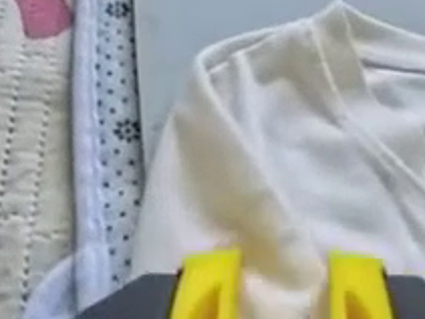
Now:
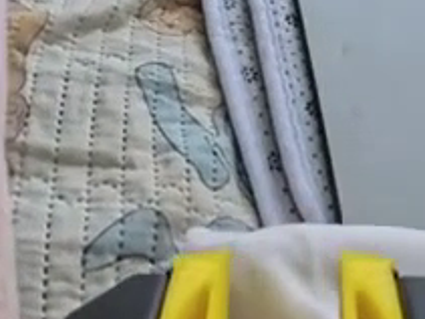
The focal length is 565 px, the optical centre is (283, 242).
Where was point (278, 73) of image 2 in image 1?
out of view
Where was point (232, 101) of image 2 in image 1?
out of view
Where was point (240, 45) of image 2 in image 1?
out of view
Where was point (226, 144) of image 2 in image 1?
out of view
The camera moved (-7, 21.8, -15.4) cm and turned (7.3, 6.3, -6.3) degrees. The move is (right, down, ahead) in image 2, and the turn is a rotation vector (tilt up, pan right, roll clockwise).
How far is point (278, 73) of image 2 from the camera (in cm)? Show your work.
Match in image 1: out of view, so can't triangulate
Depth by eye ~ 28.7 cm
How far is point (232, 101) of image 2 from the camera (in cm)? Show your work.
Match in image 1: out of view, so can't triangulate
Depth by eye ~ 28.0 cm
